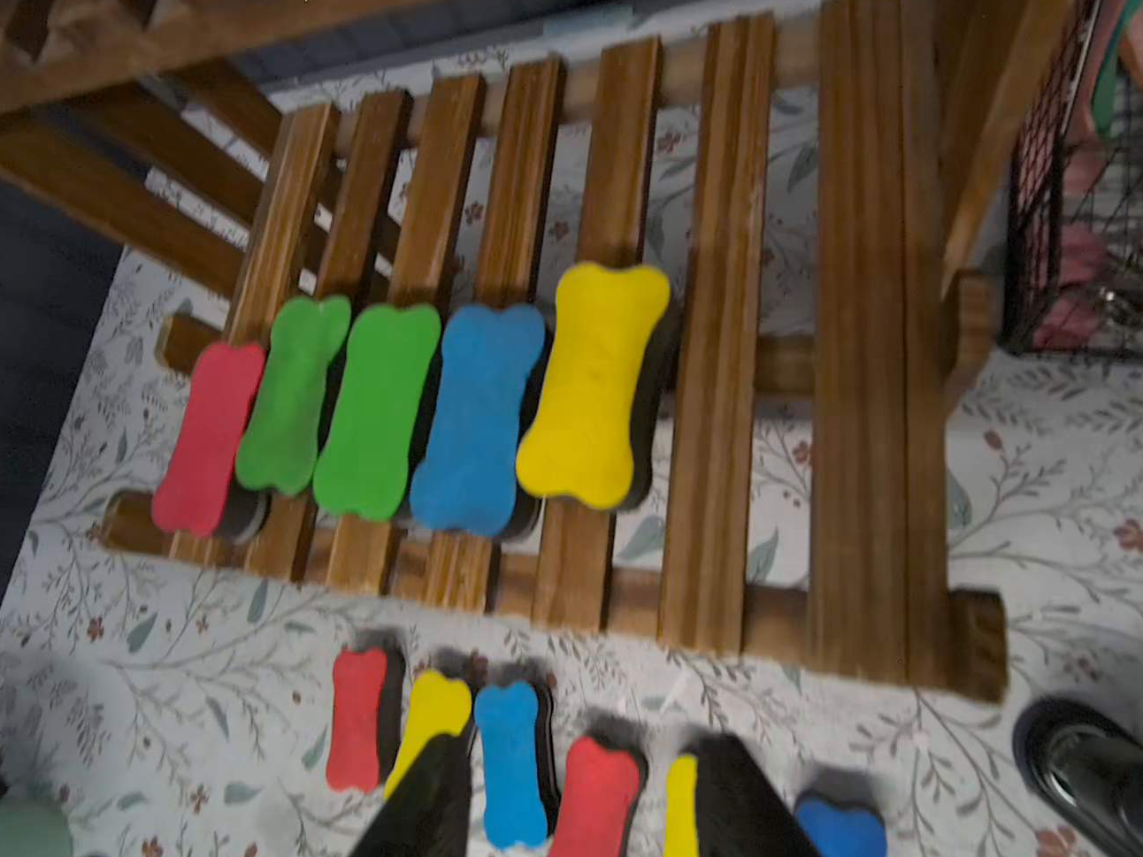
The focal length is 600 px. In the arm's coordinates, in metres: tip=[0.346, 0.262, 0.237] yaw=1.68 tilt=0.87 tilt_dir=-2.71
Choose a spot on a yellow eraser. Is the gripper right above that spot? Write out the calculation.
Yellow eraser: pixel (594, 386)
Going straight down, the gripper lands at: (747, 694)
Gap right in the picture ≈ -0.020 m
Gap up in the picture ≈ 0.088 m
Picture right, in the arm's axes = (cos(yaw), sin(yaw)) = (cos(1.68), sin(1.68)) = (-0.109, 0.994)
Picture up, in the arm's axes = (-sin(yaw), cos(yaw)) = (-0.994, -0.109)
Move = gap right × picture right + gap up × picture up = -0.020 × (-0.109, 0.994) + 0.088 × (-0.994, -0.109) = (-0.085, -0.029) m
Target = tip + move = (0.346, 0.262) + (-0.085, -0.029) = (0.261, 0.233) m
Length of the move = √((-0.085)² + (-0.029)²) = 0.090 m
Lined up (within 0.02 m)? 0.090 ≥ 0.02, so no
